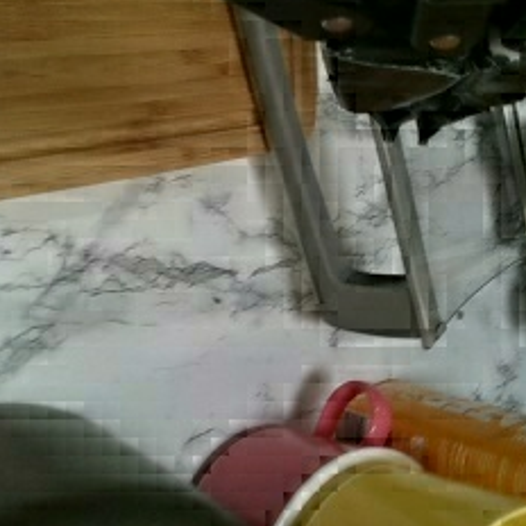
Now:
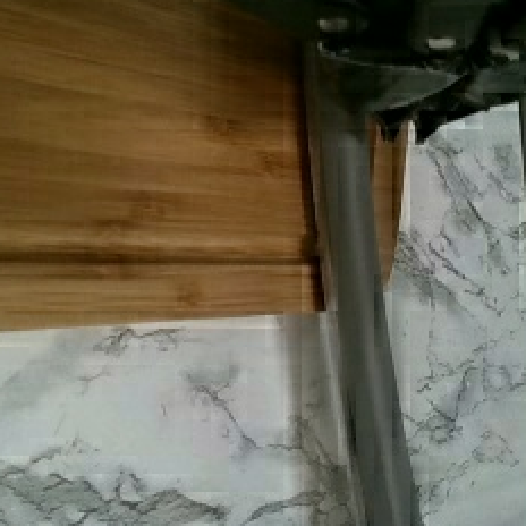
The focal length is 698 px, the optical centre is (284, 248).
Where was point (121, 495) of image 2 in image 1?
[175, 265]
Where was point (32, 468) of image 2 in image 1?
[126, 253]
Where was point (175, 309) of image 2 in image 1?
[184, 161]
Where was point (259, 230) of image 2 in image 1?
[224, 110]
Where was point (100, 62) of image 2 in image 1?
[116, 34]
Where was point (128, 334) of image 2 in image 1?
[162, 181]
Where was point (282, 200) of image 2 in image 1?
[235, 90]
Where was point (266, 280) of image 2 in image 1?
[233, 138]
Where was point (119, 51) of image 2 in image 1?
[124, 25]
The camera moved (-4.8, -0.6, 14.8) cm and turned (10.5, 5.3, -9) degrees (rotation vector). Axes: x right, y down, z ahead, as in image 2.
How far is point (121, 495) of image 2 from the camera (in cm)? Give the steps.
Match in image 1: (175, 265)
Lens distortion: small
Without the rotation = (175, 265) rotated by (-10.5, -5.3, 9) degrees = (93, 373)
Disparity in y = 373 − 495 = -122 px
Pixels from centre = 373 − 248 = 125 px
Depth = (focal length × move down − pixels from centre × move ahead) ÷ disparity = (698 × (-0.6) − 125 × 14.8) ÷ (-122) = (-418.8 − 1850) ÷ (-122) = -2268.8 ÷ (-122) = 18.6 cm
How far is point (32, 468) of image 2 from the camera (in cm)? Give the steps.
Match in image 1: (126, 253)
Lens distortion: small
Without the rotation = (126, 253) rotated by (-10.5, -5.3, 9) degrees = (45, 353)
Disparity in y = 353 − 468 = -115 px
Pixels from centre = 353 − 248 = 105 px
Depth = (focal length × move down − pixels from centre × move ahead) ÷ disparity = (698 × (-0.6) − 105 × 14.8) ÷ (-115) = (-418.8 − 1554) ÷ (-115) = -1972.8 ÷ (-115) = 17.2 cm
